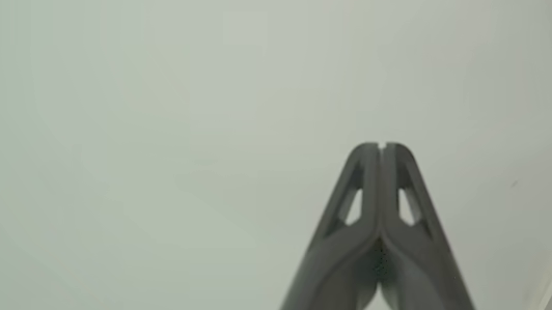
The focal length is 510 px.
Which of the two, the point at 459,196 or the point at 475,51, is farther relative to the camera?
the point at 459,196

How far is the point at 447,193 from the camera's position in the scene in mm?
668

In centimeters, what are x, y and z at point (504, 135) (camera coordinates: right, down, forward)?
(29.5, -2.5, 61.7)

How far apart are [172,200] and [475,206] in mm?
415

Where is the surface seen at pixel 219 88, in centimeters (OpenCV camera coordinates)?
(-6.9, -8.1, 62.5)

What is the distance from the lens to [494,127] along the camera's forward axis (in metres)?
0.613

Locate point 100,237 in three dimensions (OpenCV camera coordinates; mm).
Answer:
(-239, 113, 758)

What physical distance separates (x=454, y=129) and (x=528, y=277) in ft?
0.995

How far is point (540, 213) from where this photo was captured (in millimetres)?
673

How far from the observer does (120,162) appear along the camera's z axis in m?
0.691

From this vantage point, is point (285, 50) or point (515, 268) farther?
point (515, 268)

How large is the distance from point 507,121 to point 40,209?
2.057 ft

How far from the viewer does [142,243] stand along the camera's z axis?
75.7cm

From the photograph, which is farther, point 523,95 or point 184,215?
point 184,215

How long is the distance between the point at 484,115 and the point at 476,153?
0.188ft

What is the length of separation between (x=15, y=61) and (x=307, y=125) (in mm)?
339

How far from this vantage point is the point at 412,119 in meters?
0.618

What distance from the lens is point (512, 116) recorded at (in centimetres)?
60.3

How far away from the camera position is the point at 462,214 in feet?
2.247

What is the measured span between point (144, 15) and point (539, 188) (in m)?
0.552

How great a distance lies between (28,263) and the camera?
2.600ft
